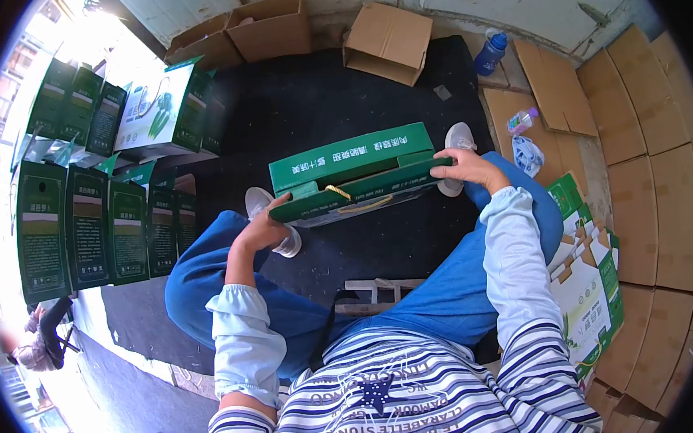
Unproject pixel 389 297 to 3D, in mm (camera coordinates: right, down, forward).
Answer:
(132, 247, 717)

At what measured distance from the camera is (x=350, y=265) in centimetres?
74.0

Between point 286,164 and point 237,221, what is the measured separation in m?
0.172

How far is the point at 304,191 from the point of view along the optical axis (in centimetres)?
49.2

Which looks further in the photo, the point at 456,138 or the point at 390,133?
the point at 456,138

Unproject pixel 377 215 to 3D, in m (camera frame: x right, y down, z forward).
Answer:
(0.095, -0.002, 0.754)

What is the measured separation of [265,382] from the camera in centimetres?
25.8

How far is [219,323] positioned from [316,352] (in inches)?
7.15

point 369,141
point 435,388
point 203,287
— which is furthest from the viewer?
point 369,141

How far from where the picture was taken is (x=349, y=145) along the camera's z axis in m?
0.498

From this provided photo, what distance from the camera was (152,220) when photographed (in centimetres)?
53.4

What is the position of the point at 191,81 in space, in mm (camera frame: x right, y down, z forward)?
(-448, -397, 528)

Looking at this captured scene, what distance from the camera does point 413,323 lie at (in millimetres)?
418

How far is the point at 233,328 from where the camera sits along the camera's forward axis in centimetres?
28.7

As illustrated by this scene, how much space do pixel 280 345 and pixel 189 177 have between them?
2.260 ft

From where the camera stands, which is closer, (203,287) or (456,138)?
(203,287)

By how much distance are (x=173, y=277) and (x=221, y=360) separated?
6.29 inches

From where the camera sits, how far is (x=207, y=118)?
66.8 centimetres

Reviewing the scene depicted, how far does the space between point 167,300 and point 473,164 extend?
1.835 ft

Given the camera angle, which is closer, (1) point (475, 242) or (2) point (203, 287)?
(2) point (203, 287)

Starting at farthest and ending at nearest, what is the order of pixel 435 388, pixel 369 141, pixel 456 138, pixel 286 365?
1. pixel 456 138
2. pixel 369 141
3. pixel 286 365
4. pixel 435 388

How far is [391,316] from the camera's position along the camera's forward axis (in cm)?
44.3

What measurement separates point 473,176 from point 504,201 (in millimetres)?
74
